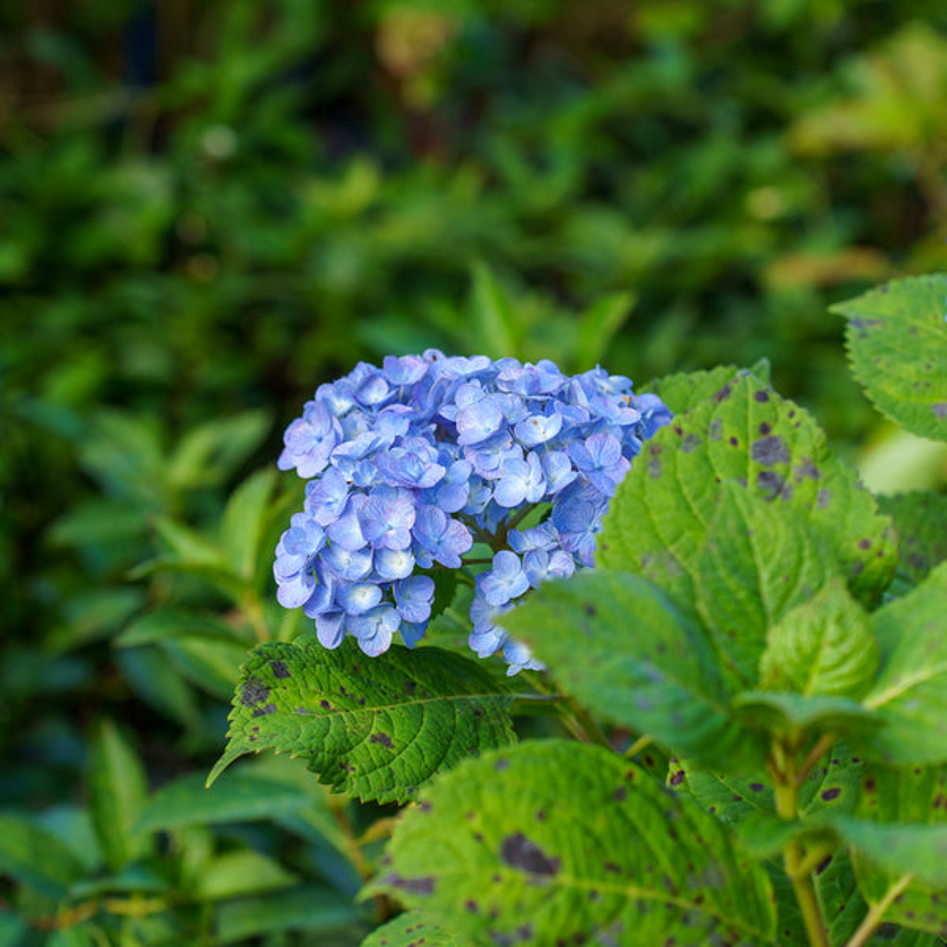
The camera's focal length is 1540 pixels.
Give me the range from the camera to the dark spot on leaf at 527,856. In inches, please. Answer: It's about 18.9 in away.
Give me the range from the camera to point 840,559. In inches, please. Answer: It's about 21.1 in away.
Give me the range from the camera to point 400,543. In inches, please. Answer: It's about 21.7 in away.
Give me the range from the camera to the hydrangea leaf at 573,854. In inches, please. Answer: It's about 19.0 in away.
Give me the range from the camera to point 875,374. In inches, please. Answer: It's about 25.5 in away.
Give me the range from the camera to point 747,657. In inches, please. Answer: It's about 20.3 in away.
